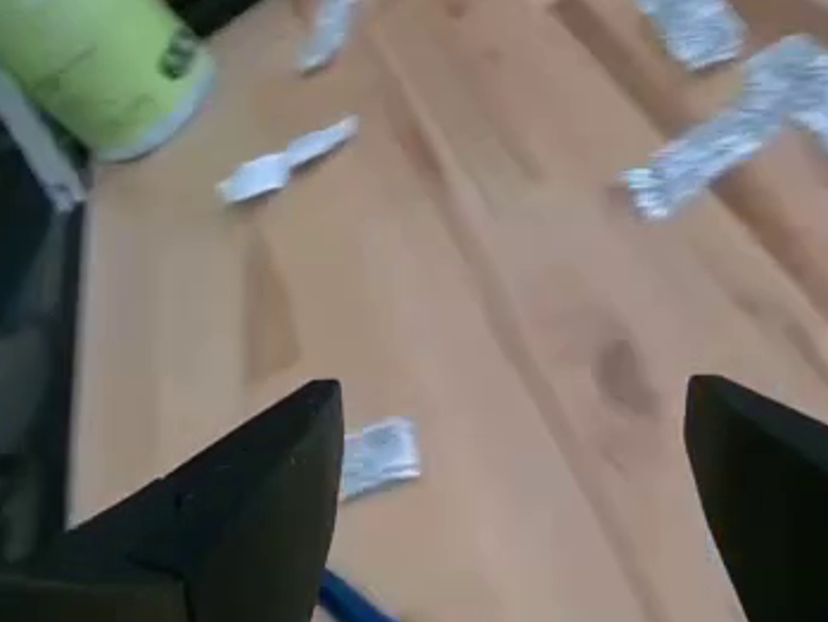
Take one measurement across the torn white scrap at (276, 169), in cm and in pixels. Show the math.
True size ≈ 8.5 cm
Endpoints: (220, 196), (355, 132)
Size in pixels = sqrt((355 - 220)^2 + (196 - 132)^2) = 149 px
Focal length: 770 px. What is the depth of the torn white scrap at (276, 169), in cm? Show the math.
Distance from the camera = focal length * true size / size in pixels = 770 * 8.5 / 149 = 43.9 cm
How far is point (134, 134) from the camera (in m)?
0.510
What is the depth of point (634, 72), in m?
0.351
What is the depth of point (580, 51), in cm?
37.8
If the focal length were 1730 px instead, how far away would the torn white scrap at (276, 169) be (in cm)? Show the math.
Distance from the camera = focal length * true size / size in pixels = 1730 * 8.5 / 149 = 98.7 cm
